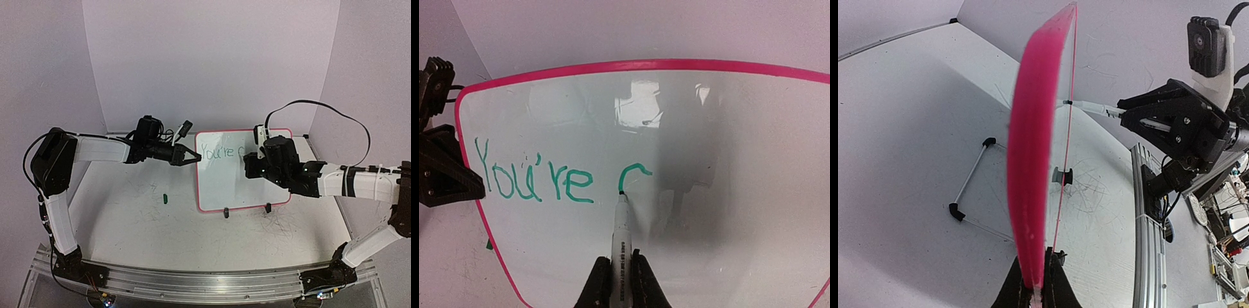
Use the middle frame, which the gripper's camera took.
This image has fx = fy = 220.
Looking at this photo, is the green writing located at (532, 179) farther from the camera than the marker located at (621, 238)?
yes
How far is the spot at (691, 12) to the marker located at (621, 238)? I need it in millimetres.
~460 mm
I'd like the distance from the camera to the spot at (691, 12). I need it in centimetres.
~37.8 cm
